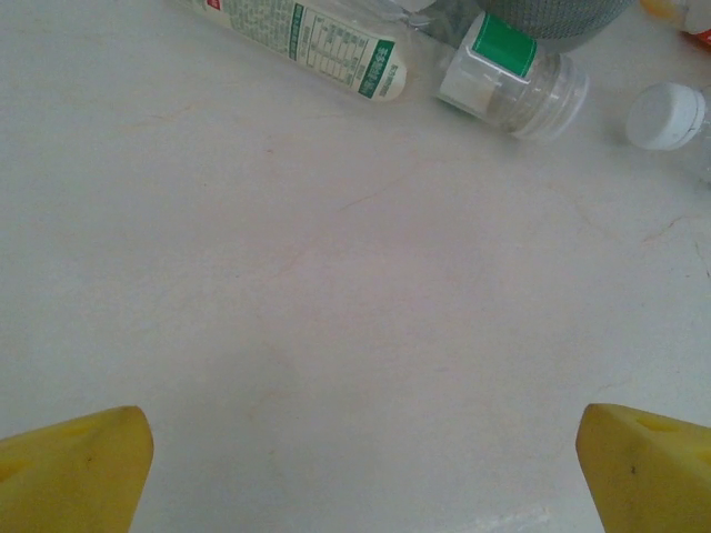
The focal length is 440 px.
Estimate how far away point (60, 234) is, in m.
0.179
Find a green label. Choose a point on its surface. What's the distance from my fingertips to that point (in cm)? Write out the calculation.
Where the fingertips would meet: at (363, 428), depth: about 9.4 cm
Green label: at (511, 67), depth: about 19.4 cm
Ahead = object depth - fingertip depth = 19.4 - 9.4 = 10.0 cm
Right of the fingertips: about 6.8 cm
Down from the fingertips: about -12.4 cm
Total distance = sqrt(ahead^2 + right^2 + down^2) = sqrt(10.0^2 + 6.8^2 + (-12.4)^2) = 17.3 cm
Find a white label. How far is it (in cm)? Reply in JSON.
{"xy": [334, 50], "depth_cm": 18.8}
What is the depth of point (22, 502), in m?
0.062
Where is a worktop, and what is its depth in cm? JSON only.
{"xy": [334, 289], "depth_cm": 19.9}
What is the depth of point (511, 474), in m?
0.197
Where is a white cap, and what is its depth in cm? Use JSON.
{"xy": [666, 114], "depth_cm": 21.4}
